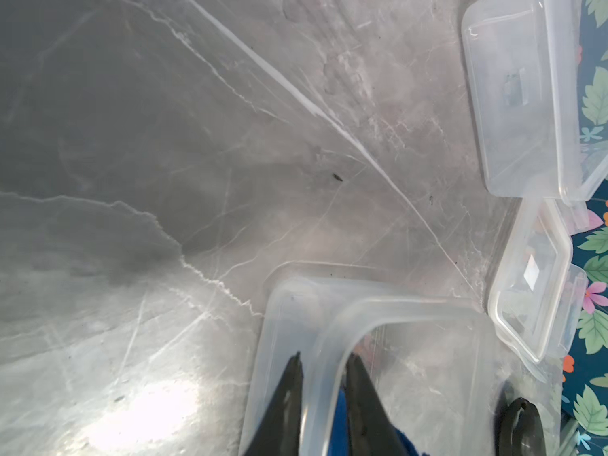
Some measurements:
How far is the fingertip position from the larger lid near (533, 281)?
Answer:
My estimate: 13.9 inches.
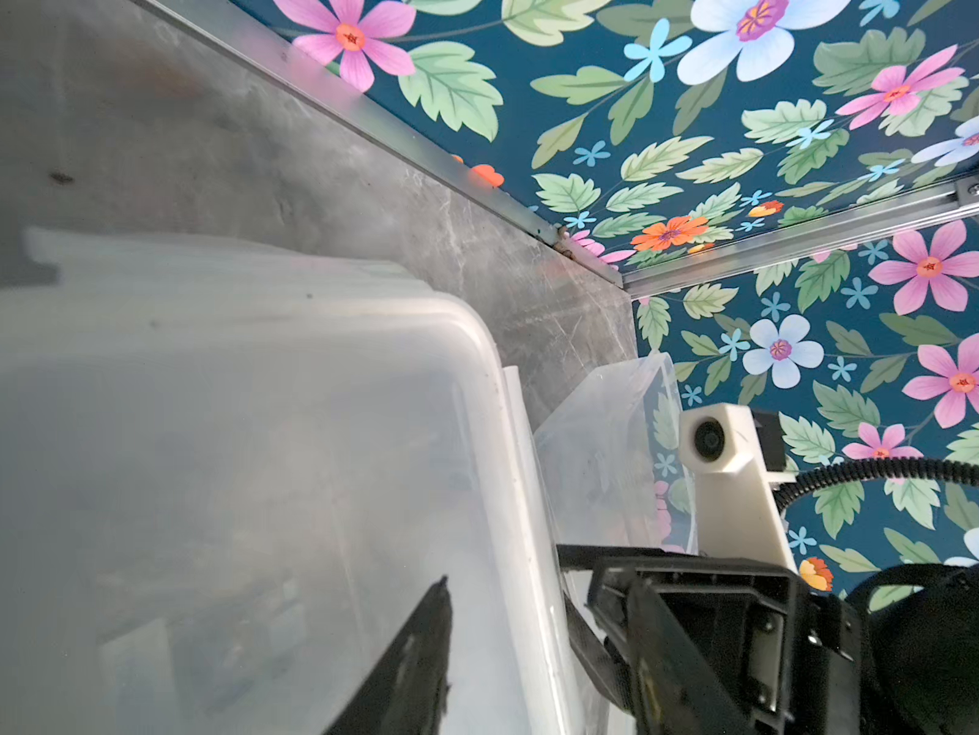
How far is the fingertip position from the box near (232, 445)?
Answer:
My estimate: 4.1 inches.
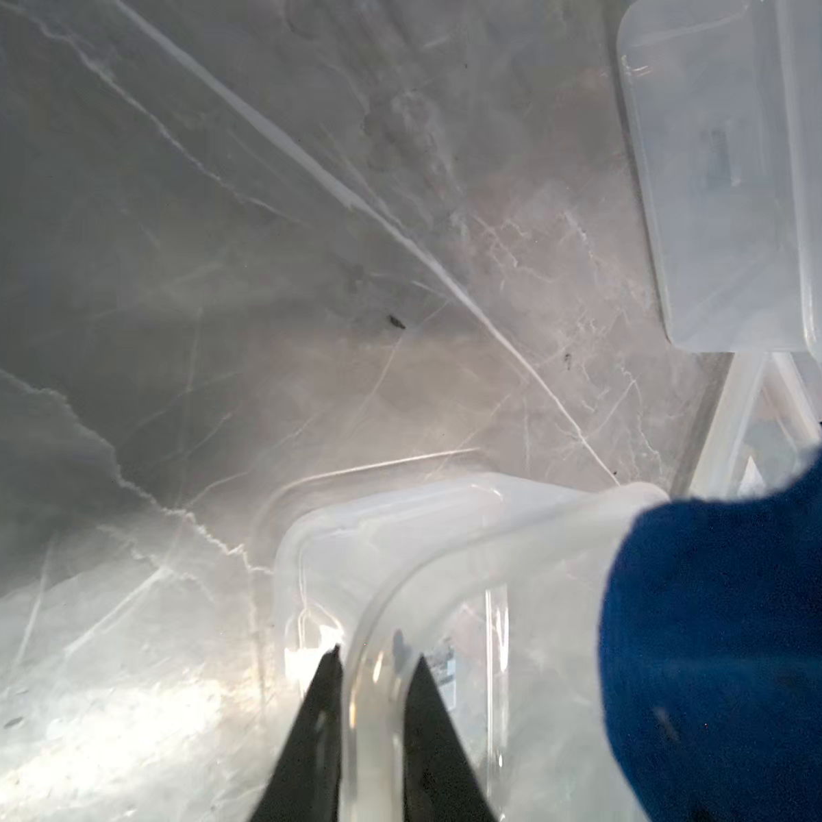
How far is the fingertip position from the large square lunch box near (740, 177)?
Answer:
My estimate: 9.0 inches.
